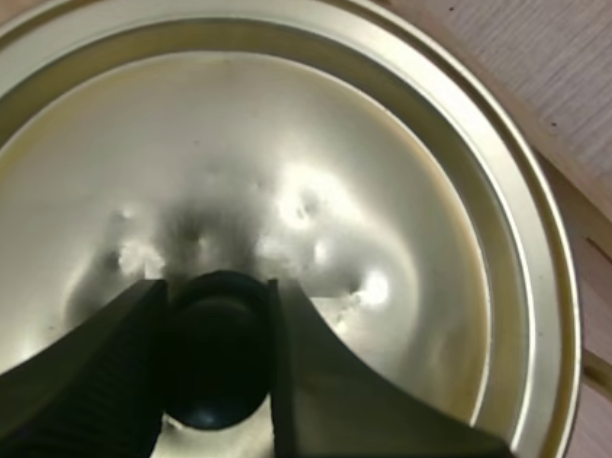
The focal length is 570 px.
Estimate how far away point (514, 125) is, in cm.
13.8
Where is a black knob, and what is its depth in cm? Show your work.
Pixel: (216, 383)
Edge pixels: (216, 273), (216, 429)
Span in the image = 429 - 273 = 156 px
True span: about 3.4 cm
Depth = focal length * true span / span in the image = 570 * 3.4 / 156 = 12.4 cm
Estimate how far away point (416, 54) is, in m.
0.139
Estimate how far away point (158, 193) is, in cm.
14.2
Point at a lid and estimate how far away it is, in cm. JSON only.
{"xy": [240, 151], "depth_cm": 14.3}
